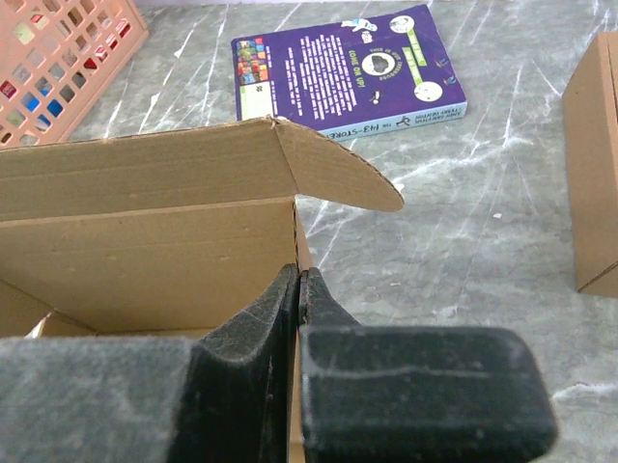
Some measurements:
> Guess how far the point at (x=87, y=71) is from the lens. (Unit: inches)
About 16.1 in
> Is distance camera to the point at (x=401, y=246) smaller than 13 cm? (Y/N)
N
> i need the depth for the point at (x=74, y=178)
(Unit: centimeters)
About 13.3 cm
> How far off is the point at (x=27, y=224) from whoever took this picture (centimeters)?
About 15.6 cm
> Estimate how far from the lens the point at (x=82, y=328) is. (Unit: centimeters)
About 24.3 cm
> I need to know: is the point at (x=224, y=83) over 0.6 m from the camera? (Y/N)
N
